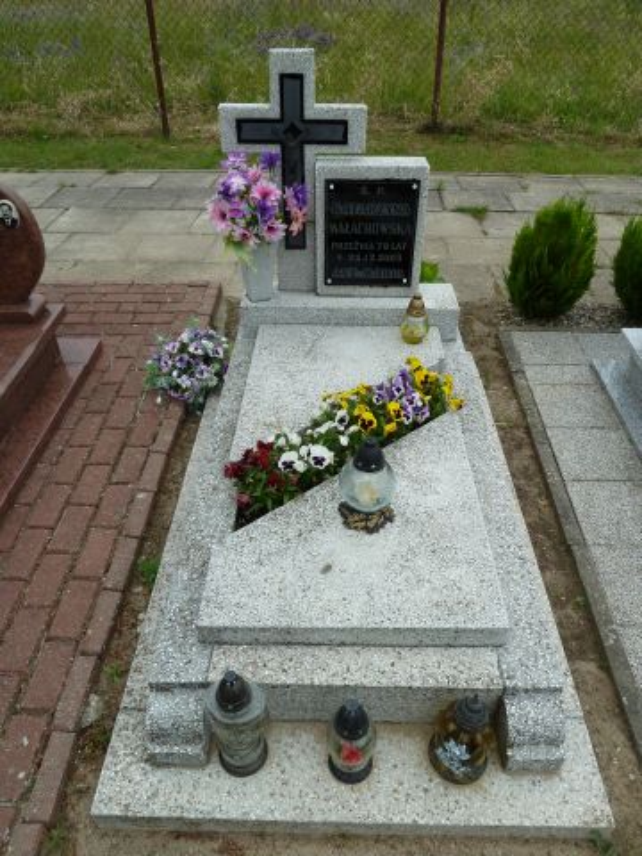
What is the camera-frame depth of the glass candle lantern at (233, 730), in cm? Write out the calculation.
Opposite edges: (227, 670), (252, 774)
Real size across the view ≈ 23.1 cm
Apparent size = √((252 − 227)² + (774 − 670)²) = 107 px
Focal length ≈ 620 px
Depth = focal length × real size ÷ apparent size = 620 × 23.1 ÷ 107 = 133.9 cm
